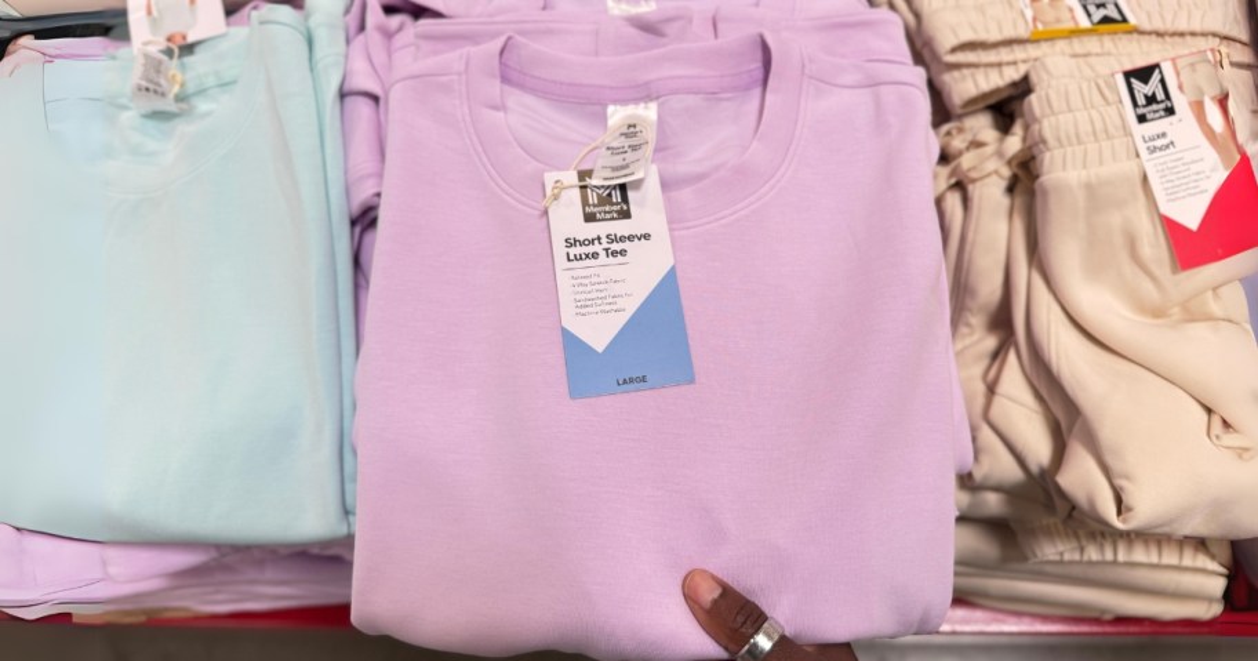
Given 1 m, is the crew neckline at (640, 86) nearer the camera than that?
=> Yes
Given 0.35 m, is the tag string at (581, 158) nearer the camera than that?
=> No
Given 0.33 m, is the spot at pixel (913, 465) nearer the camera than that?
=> No
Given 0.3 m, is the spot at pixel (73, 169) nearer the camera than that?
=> No
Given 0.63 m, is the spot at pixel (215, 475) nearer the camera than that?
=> Yes
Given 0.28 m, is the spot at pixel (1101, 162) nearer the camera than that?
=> No
